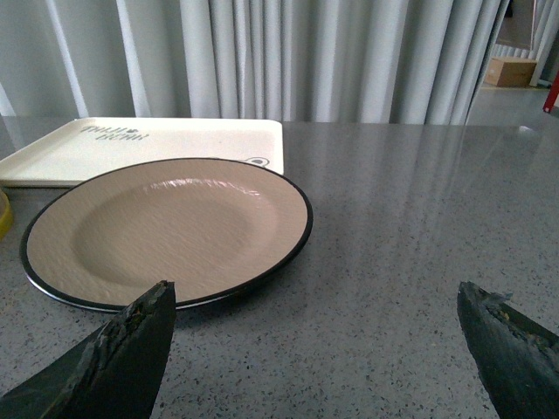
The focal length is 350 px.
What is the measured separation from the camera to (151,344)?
0.084 metres

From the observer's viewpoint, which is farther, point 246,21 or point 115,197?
point 246,21

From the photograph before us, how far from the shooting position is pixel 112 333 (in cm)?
7.7

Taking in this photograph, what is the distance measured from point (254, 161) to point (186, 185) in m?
0.168

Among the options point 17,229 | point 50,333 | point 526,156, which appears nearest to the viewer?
point 50,333

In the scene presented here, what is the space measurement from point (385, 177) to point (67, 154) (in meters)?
0.479

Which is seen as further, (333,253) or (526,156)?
(526,156)

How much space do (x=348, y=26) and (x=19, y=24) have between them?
2.058 ft

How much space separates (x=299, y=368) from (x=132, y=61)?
62.8 cm

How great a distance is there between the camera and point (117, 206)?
1.070 feet

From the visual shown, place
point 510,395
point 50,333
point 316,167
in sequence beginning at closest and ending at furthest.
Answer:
point 510,395 → point 50,333 → point 316,167

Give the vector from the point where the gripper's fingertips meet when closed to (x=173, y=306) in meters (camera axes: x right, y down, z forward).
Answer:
(-0.038, 0.004, -0.001)

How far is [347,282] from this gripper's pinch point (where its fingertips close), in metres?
0.201

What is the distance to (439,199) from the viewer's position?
42.8cm

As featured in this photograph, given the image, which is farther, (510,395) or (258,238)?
(258,238)

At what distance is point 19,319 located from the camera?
0.252 meters

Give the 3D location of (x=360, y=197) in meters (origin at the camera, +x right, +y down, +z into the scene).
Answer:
(0.098, -0.020, 0.427)

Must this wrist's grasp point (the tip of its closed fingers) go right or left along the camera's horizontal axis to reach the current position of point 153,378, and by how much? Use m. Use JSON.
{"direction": "left", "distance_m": 0.039}

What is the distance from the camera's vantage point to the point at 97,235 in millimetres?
292

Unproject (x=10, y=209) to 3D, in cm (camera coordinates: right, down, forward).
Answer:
(-29.0, -0.4, 37.0)

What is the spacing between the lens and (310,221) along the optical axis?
284 millimetres

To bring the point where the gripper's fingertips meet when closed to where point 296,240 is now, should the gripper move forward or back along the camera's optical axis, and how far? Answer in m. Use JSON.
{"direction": "forward", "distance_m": 0.160}

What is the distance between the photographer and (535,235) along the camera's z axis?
360 mm

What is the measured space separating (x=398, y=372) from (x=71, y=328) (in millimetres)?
226

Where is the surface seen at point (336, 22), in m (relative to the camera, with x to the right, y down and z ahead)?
(0.100, -0.338, 0.608)

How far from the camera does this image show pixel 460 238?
0.354m

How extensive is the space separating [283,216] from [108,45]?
589 millimetres
